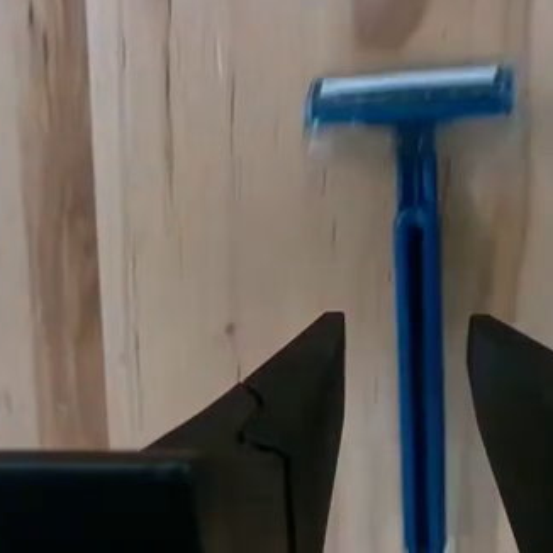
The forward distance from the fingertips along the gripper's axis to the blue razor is 16 millimetres.
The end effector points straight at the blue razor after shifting 0 millimetres to the left and 46 millimetres up.
